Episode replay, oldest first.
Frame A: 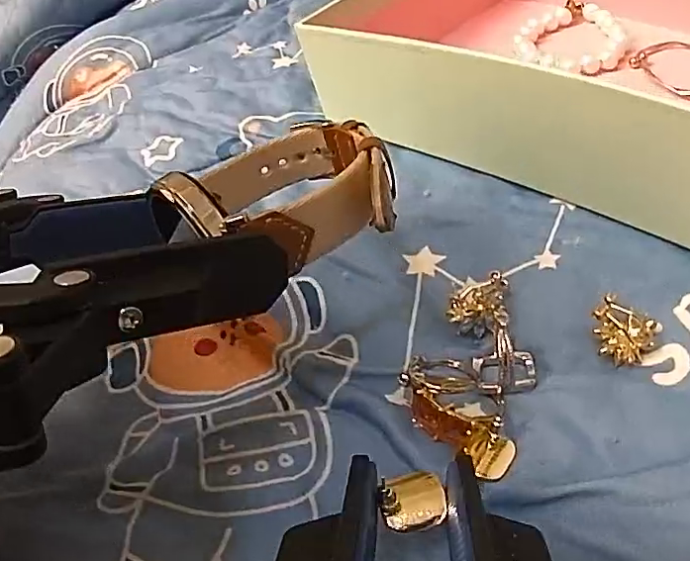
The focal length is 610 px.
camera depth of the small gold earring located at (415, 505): 4.8 inches
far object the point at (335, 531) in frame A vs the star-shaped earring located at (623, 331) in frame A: the star-shaped earring located at (623, 331) in frame A
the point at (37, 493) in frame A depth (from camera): 6.3 inches
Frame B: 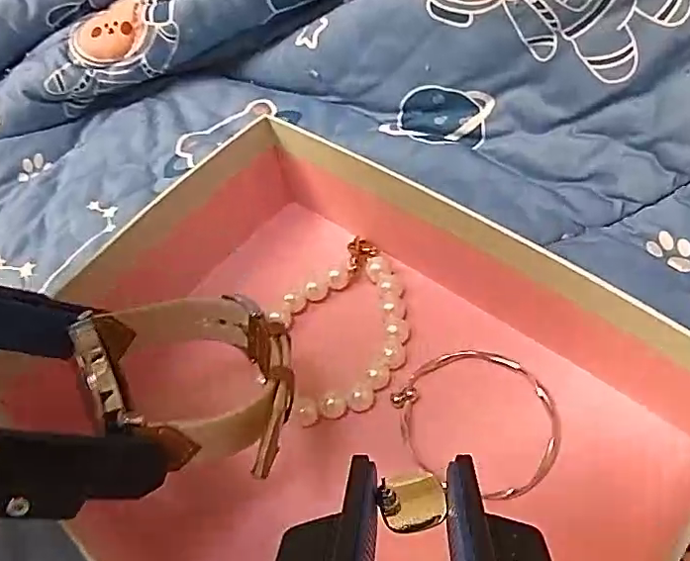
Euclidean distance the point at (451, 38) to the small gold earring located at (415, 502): 7.7 inches
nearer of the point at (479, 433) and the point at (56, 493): the point at (56, 493)
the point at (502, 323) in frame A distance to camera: 6.6 inches
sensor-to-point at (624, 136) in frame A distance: 6.1 inches
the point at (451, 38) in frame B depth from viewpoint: 9.6 inches
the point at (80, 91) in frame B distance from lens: 12.0 inches
